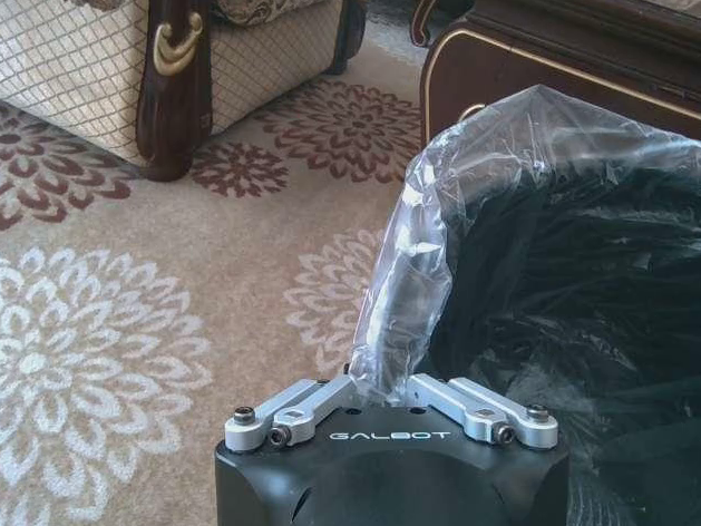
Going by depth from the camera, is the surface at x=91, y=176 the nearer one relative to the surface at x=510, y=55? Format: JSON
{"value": false}

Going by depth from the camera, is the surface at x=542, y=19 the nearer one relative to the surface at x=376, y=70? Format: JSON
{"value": true}

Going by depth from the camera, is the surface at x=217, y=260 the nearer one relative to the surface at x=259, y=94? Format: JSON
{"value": true}

